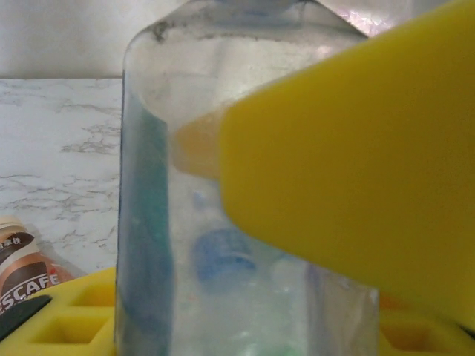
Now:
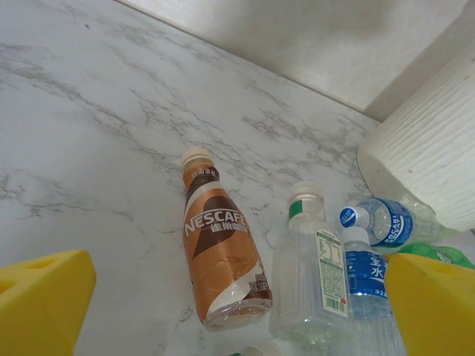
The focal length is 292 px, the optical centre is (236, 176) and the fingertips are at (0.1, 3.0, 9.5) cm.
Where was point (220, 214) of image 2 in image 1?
[21, 290]
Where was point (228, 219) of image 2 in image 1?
[31, 290]
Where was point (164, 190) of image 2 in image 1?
out of view
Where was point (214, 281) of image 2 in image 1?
out of view
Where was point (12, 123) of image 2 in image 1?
out of view
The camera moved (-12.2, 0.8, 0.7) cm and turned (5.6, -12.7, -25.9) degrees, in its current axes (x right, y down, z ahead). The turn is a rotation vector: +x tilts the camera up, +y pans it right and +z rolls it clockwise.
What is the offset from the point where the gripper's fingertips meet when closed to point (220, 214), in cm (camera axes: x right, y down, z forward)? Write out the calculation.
Match in image 1: (21, 290)
Lens distortion: small
Without the rotation = (21, 290) rotated by (-5.6, 12.7, 25.9) degrees = (73, 223)
Shift in x = 73 − 220 = -147 px
Pixels from centre = 73 − 236 = -163 px
Depth = (focal length × move right − pixels from centre × move ahead) / shift = (292 × (-12.2) − (-163) × 0.7) / (-147) = (-3562.4 − (-114.1)) / (-147) = -3448.3 / (-147) = 23.5 cm
Right of the camera = (x − centre x) × depth / focal length = (220 − 236) × 23.5 / 292 = -1.3 cm
Down from the camera = (y − centre y) × depth / focal length = (214 − 176) × 23.5 / 292 = 3.1 cm
Offset = (right, down, depth) − fingertips = (-1.3, 3.1, 23.5) − (0.1, 3.0, 9.5) = (-1.4, 0.1, 14.0) cm
Would the fingertips close on that exact spot? no
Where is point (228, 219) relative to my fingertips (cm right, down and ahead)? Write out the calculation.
Match in image 1: (31, 290)
Lens distortion: small
Without the rotation = (31, 290) rotated by (-5.6, 12.7, 25.9) degrees = (80, 227)
Shift in x = 80 − 228 = -148 px
Pixels from centre = 80 − 236 = -156 px
Depth = (focal length × move right − pixels from centre × move ahead) / shift = (292 × (-12.2) − (-156) × 0.7) / (-148) = (-3562.4 − (-109.2)) / (-148) = -3453.2 / (-148) = 23.3 cm
Right of the camera = (x − centre x) × depth / focal length = (228 − 236) × 23.3 / 292 = -0.6 cm
Down from the camera = (y − centre y) × depth / focal length = (219 − 176) × 23.3 / 292 = 3.4 cm
Offset = (right, down, depth) − fingertips = (-0.6, 3.4, 23.3) − (0.1, 3.0, 9.5) = (-0.7, 0.4, 13.8) cm
Would the fingertips close on that exact spot? no
